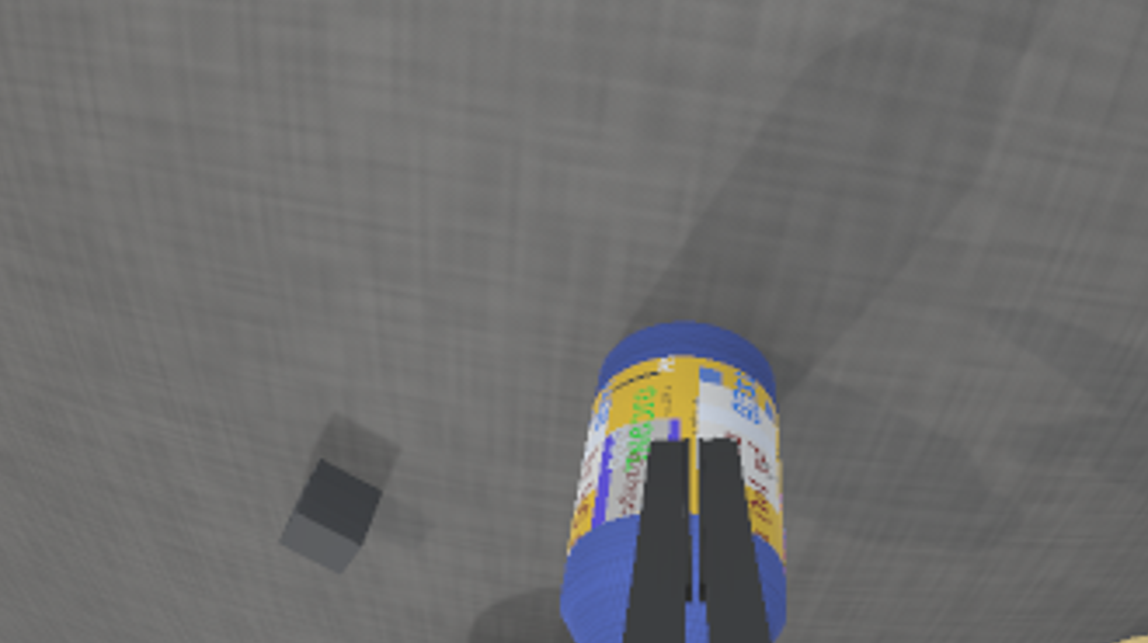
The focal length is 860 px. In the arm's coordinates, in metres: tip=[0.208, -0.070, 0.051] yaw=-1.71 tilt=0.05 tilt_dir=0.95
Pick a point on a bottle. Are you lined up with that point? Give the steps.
Bottle: pixel (634, 411)
Spot straight below the gripper: (707, 162)
Error right in the picture ≈ -0.017 m
Error up in the picture ≈ -0.053 m
Picture right, in the arm's axes = (cos(yaw), sin(yaw)) = (cos(-1.71), sin(-1.71)) = (-0.139, -0.990)
Picture up, in the arm's axes = (-sin(yaw), cos(yaw)) = (0.990, -0.139)
Move = error right · picture right + error up · picture up = -0.017 · (-0.139, -0.990) + (-0.053) · (0.990, -0.139) = (-0.050, 0.024) m
Goal = tip + move = (0.208, -0.070) + (-0.050, 0.024) = (0.158, -0.046) m
Length of the move = √((-0.050)² + 0.024²) = 0.055 m
Lined up (within 0.02 m)? 0.055 ≥ 0.02, so no
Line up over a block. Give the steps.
Block: pixel (332, 516)
Spot straight below the gripper: (707, 162)
Error right in the picture ≈ -0.128 m
Error up in the picture ≈ -0.127 m
Picture right, in the arm's axes = (cos(yaw), sin(yaw)) = (cos(-1.71), sin(-1.71)) = (-0.139, -0.990)
Picture up, in the arm's axes = (-sin(yaw), cos(yaw)) = (0.990, -0.139)
Move = error right · picture right + error up · picture up = -0.128 · (-0.139, -0.990) + (-0.127) · (0.990, -0.139) = (-0.108, 0.144) m
Goal = tip + move = (0.208, -0.070) + (-0.108, 0.144) = (0.100, 0.074) m
Length of the move = √((-0.108)² + 0.144²) = 0.180 m
Lined up already (within 0.02 m)? 0.180 ≥ 0.02, so no
